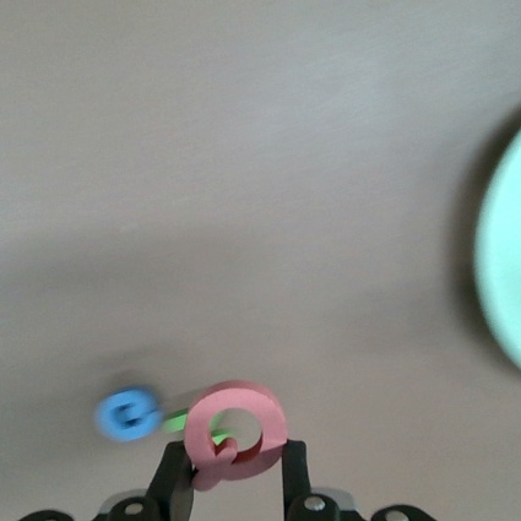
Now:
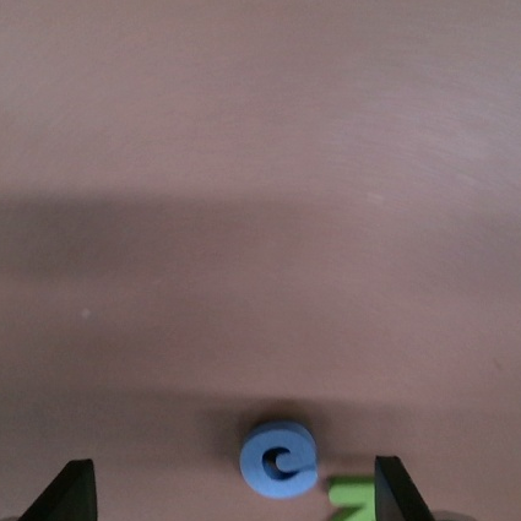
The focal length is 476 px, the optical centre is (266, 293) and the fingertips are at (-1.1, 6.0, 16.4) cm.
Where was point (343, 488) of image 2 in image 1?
[177, 418]
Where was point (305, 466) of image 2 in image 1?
[146, 411]
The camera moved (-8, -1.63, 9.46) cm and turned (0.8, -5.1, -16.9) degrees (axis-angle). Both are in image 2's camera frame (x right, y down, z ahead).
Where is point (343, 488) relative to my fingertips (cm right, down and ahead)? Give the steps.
In image 1: (177, 418)
Lens distortion: small
Without the rotation = (177, 418) rotated by (-0.8, 5.1, 16.9) degrees = (187, 398)
Shift in x = 187 - 343 = -156 px
Pixels from centre = 187 - 266 = -79 px
Depth = (focal length · move right - pixels from centre · move ahead) / shift = (476 · (-8) - (-79) · 9.46) / (-156) = (-3808 - (-747.34)) / (-156) = -3060.66 / (-156) = 19.6 cm
Right of the camera = (x - centre x) · depth / focal length = (343 - 266) · 19.6 / 476 = 3.2 cm
Down from the camera = (y - centre y) · depth / focal length = (488 - 293) · 19.6 / 476 = 8.0 cm
Offset = (right, down, depth) - fingertips = (3.2, 8.0, 19.6) - (-1.1, 6.0, 16.4) = (4.3, 2.0, 3.2) cm
Would the fingertips close on that exact spot? no
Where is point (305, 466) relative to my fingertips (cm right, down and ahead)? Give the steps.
In image 1: (146, 411)
Lens distortion: small
Without the rotation = (146, 411) rotated by (-0.8, 5.1, 16.9) degrees = (160, 382)
Shift in x = 160 - 305 = -145 px
Pixels from centre = 160 - 266 = -106 px
Depth = (focal length · move right - pixels from centre · move ahead) / shift = (476 · (-8) - (-106) · 9.46) / (-145) = (-3808 - (-1002.76)) / (-145) = -2805.24 / (-145) = 19.3 cm
Right of the camera = (x - centre x) · depth / focal length = (305 - 266) · 19.3 / 476 = 1.6 cm
Down from the camera = (y - centre y) · depth / focal length = (466 - 293) · 19.3 / 476 = 7.0 cm
Offset = (right, down, depth) - fingertips = (1.6, 7.0, 19.3) - (-1.1, 6.0, 16.4) = (2.7, 1.0, 2.9) cm
Would the fingertips close on that exact spot? no
